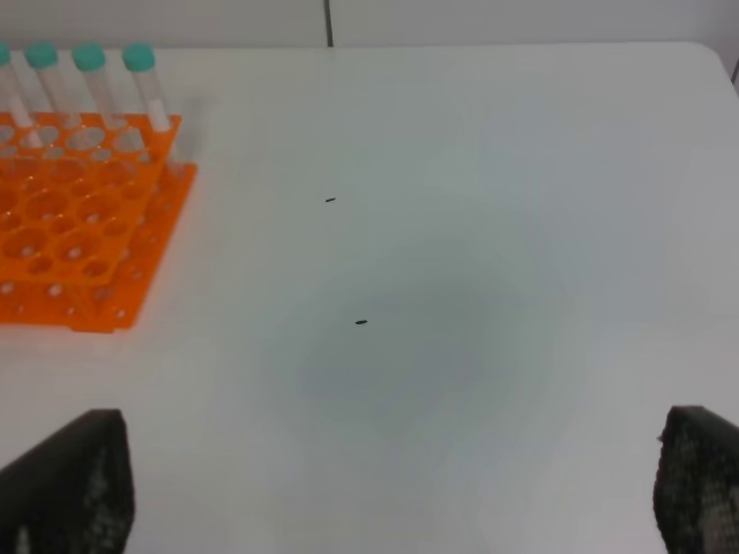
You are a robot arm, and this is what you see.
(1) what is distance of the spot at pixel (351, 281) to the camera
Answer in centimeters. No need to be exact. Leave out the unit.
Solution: 50
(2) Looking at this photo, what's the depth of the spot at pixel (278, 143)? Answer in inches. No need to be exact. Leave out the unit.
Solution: 24
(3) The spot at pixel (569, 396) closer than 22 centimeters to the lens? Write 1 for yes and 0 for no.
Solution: 0
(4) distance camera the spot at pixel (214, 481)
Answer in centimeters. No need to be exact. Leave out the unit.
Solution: 40
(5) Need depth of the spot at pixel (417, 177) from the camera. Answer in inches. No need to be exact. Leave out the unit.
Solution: 22
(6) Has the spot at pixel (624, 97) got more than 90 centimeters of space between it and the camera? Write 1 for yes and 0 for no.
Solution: 0
